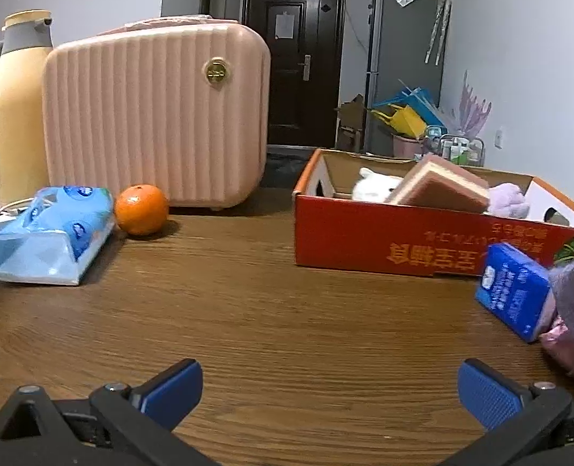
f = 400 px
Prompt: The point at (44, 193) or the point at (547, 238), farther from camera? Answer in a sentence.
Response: Between the point at (44, 193) and the point at (547, 238), the one lying at greater depth is the point at (44, 193).

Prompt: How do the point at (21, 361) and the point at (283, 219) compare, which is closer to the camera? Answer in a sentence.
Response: Looking at the point at (21, 361) and the point at (283, 219), what sits nearer the lens is the point at (21, 361).

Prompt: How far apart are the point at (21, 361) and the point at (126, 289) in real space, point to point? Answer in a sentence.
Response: The vector from the point at (21, 361) to the point at (126, 289) has a length of 12.0 centimeters.

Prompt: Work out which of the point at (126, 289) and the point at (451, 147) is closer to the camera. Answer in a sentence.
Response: Of the two, the point at (126, 289) and the point at (451, 147), the one nearest the camera is the point at (126, 289).

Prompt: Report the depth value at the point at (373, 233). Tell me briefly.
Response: The depth of the point at (373, 233) is 35.3 centimeters.

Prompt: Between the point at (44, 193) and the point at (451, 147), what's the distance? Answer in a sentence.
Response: The Euclidean distance from the point at (44, 193) to the point at (451, 147) measures 183.9 centimeters.

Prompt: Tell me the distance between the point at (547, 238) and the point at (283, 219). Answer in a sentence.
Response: The distance of the point at (547, 238) from the point at (283, 219) is about 30.4 centimeters.

